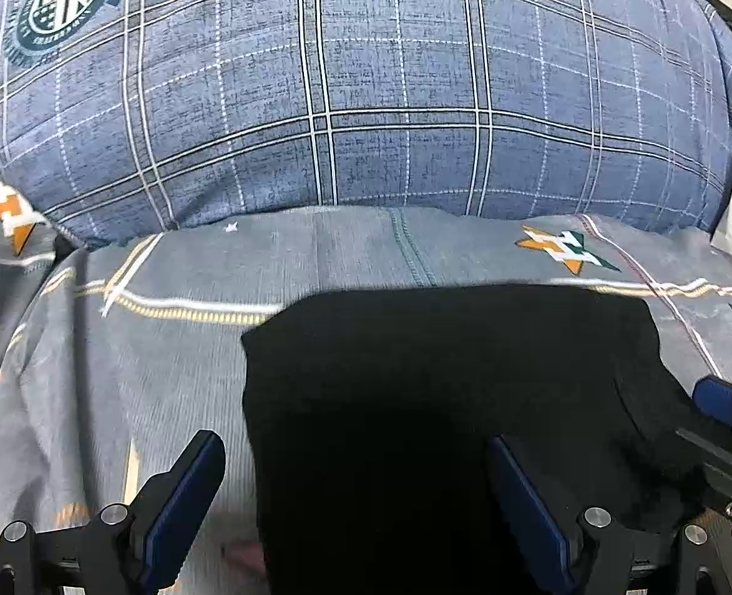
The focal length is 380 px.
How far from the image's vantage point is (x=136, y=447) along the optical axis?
0.153 m

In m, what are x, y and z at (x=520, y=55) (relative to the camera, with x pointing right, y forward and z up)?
(0.156, 0.313, 0.251)

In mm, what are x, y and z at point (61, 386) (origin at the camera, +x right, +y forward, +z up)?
(-174, 164, -45)

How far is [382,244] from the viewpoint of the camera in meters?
0.297

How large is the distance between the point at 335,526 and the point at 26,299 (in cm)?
31.6

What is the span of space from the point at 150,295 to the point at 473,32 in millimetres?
364

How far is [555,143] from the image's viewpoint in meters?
0.359

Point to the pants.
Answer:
[422, 446]

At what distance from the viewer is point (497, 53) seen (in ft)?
1.014

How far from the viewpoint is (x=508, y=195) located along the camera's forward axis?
390 millimetres

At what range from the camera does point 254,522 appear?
0.441ft

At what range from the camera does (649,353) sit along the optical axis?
15.4 cm

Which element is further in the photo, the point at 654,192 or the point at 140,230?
the point at 654,192

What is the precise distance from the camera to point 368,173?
13.63 inches

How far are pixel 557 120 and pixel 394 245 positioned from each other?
0.808 ft

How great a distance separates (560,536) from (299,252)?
0.251 m

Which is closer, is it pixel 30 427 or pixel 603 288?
pixel 30 427

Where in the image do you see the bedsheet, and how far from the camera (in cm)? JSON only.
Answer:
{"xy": [67, 371], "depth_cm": 17.3}

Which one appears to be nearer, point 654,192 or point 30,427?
point 30,427
